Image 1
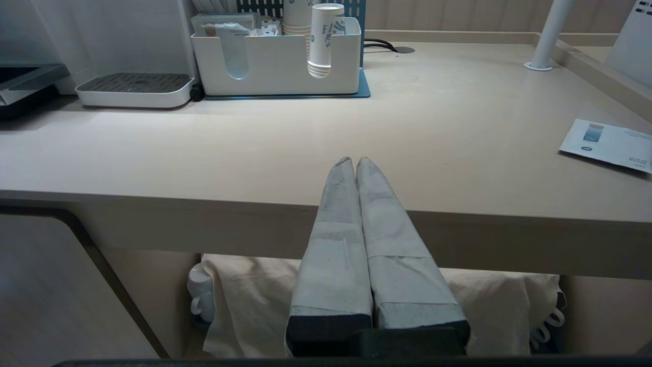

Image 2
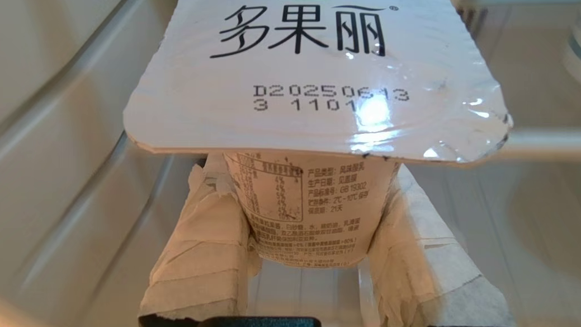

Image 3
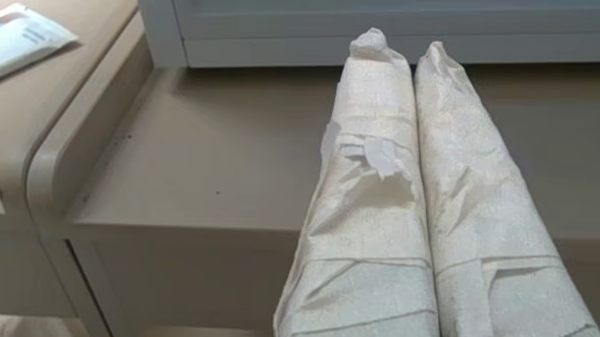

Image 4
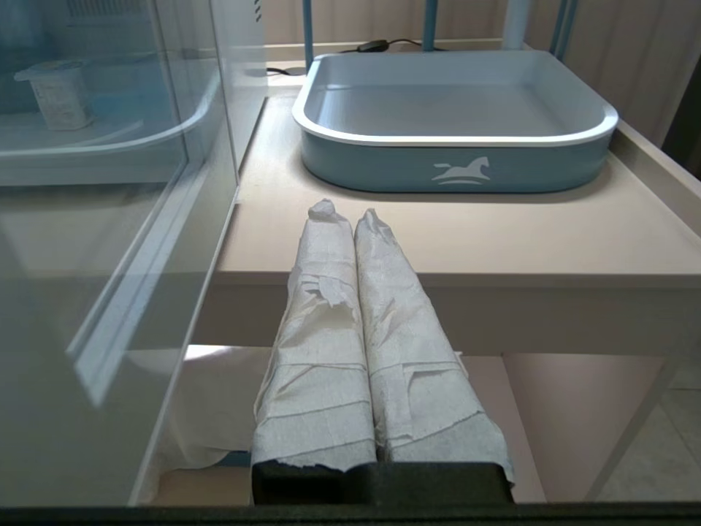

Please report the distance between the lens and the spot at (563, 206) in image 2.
About 30.0cm
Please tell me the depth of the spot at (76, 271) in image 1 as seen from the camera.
About 47.5cm
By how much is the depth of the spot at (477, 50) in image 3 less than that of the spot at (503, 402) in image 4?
50.1cm
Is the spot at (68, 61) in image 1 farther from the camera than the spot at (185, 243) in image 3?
Yes
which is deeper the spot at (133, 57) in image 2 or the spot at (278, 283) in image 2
The spot at (278, 283) in image 2
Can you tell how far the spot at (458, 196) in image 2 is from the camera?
About 31.2cm
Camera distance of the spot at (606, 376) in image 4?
About 60.3cm
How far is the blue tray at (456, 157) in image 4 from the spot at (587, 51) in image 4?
About 67.6cm
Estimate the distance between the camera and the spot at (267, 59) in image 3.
About 41.9cm
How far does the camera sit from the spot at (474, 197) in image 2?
About 31.1cm
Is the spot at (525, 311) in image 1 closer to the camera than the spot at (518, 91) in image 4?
Yes
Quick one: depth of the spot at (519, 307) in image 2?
About 25.9cm
